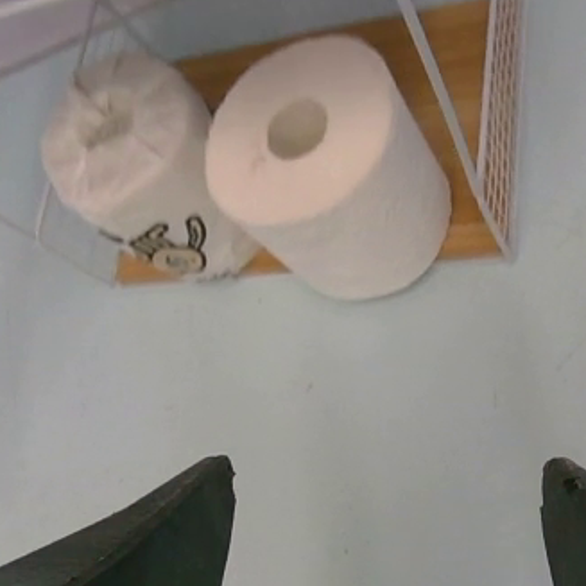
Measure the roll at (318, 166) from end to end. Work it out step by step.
Actual size ≈ 14.4 cm
Edges: (261, 59), (386, 293)
Size in the image = √((386 - 261)² + (293 - 59)²) = 265 px
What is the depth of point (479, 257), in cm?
42.6
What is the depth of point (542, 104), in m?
0.446
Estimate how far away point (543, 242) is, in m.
0.419
